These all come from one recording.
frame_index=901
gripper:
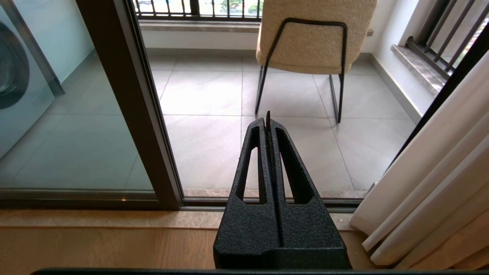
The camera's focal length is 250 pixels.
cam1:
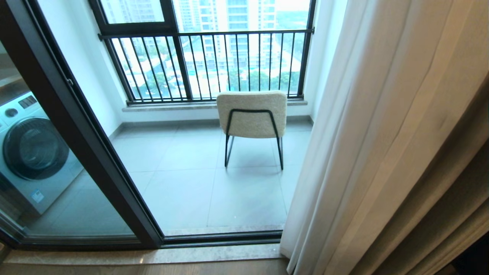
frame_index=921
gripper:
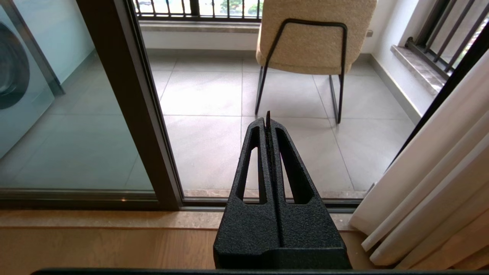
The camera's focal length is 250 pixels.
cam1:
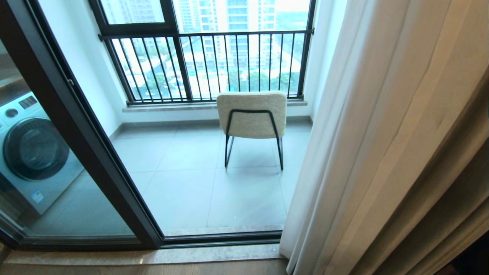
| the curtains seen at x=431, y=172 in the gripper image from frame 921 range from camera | 0.680 metres |
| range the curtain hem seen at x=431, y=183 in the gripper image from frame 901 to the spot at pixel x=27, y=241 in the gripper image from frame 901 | 1.568 metres |
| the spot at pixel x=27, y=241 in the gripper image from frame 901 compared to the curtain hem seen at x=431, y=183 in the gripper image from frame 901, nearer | the curtain hem seen at x=431, y=183 in the gripper image from frame 901 |
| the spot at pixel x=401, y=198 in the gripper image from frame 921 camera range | 0.826 metres |
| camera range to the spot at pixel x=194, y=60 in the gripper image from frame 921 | 2.336 metres |
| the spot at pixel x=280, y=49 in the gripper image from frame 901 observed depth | 1.406 metres |
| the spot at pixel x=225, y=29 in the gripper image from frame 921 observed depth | 2.175 metres |
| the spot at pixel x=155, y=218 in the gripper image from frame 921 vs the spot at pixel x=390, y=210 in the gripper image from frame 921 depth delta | 0.246 metres |
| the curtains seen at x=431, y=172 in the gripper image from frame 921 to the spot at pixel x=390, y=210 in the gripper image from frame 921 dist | 0.268 metres |
